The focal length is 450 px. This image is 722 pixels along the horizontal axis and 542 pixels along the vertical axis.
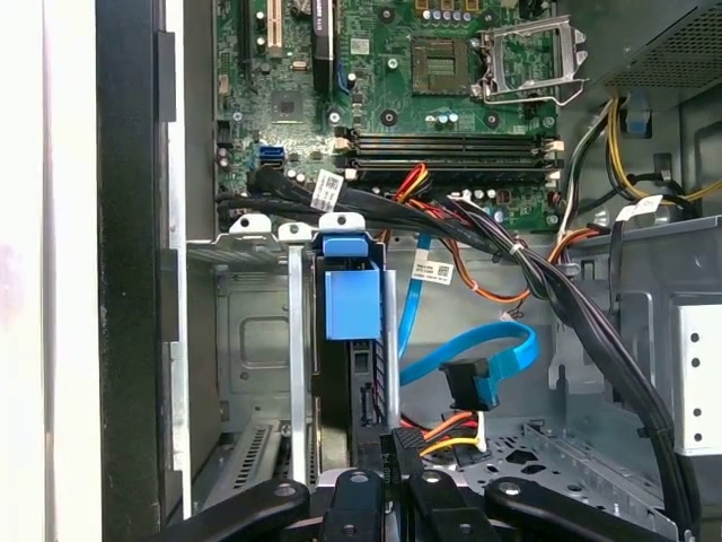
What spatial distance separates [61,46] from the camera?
31.3 cm

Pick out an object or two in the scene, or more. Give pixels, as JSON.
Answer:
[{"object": "flat blue disk wire", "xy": [514, 358]}]

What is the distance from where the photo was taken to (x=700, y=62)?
0.272 meters

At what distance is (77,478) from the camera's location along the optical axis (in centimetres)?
30.9

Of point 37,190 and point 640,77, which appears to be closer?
point 640,77

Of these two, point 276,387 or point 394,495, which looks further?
point 276,387

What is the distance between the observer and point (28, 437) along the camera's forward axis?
1.006 feet

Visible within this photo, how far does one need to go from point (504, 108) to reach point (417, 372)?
211 millimetres

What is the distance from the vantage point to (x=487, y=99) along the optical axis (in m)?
0.321

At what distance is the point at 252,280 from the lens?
318 mm

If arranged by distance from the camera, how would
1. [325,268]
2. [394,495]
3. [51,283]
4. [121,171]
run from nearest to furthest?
[394,495], [121,171], [325,268], [51,283]

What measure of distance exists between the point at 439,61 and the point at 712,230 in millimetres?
206

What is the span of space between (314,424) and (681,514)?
16.5 cm

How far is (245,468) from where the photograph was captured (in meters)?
0.233

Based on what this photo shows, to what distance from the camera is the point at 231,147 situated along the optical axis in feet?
0.990

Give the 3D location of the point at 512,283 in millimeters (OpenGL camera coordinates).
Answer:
(115, -6, -333)

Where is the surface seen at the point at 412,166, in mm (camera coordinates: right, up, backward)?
(37, 75, -307)

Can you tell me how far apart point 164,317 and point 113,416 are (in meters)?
0.035
